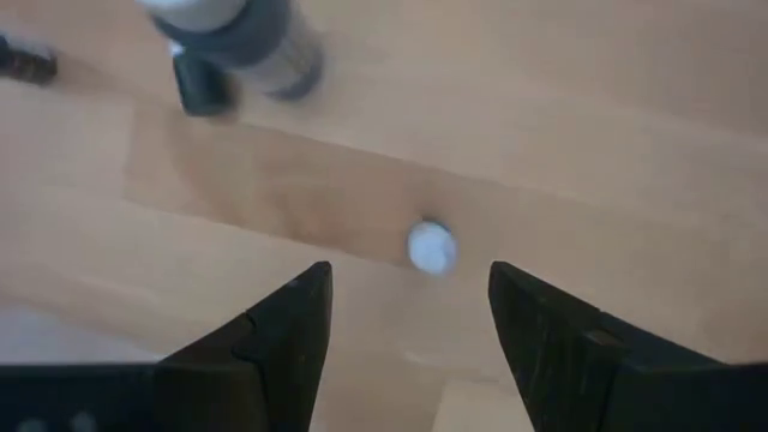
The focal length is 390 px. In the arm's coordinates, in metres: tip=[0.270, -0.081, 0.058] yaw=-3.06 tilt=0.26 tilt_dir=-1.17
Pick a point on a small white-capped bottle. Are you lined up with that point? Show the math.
Small white-capped bottle: at (431, 247)
Going straight down, the gripper lands at: (419, 247)
Offset right in the image ≈ 0.004 m
Offset up in the image ≈ 0.000 m
Image right, in the arm's axes = (cos(yaw), sin(yaw)) = (cos(-3.06), sin(-3.06)) = (-0.997, -0.082)
Image up, in the arm's axes = (-sin(yaw), cos(yaw)) = (0.082, -0.997)
Move = offset right · image right + offset up · image up = 0.004 · (-0.997, -0.082) + 0.000 · (0.082, -0.997) = (-0.004, 0.000) m
Target = tip + move = (0.270, -0.081) + (-0.004, 0.000) = (0.266, -0.081) m
Length of the move = √((-0.004)² + 0.000²) = 0.004 m
Lined up (within 0.02 m)? 0.004 < 0.02, so yes
